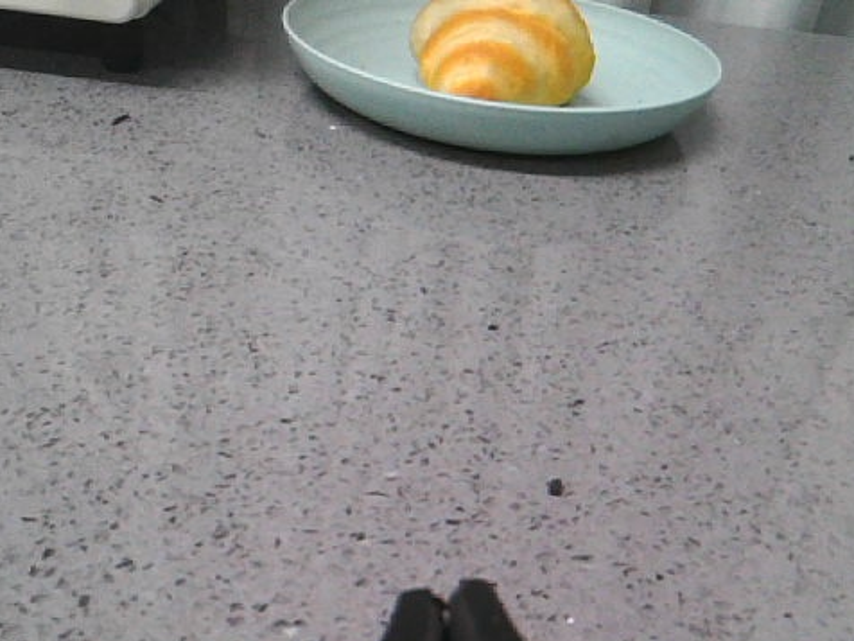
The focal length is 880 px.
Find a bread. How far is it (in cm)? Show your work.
Position in the image: (522, 52)
Opposite edges: (413, 52), (594, 52)
Apparent size = 594 - 413 = 181 px
True size: about 8.1 cm
Depth = focal length * true size / apparent size = 880 * 8.1 / 181 = 39.4 cm
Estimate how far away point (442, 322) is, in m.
0.26
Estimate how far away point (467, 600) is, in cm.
10.8
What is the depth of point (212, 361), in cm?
22.8
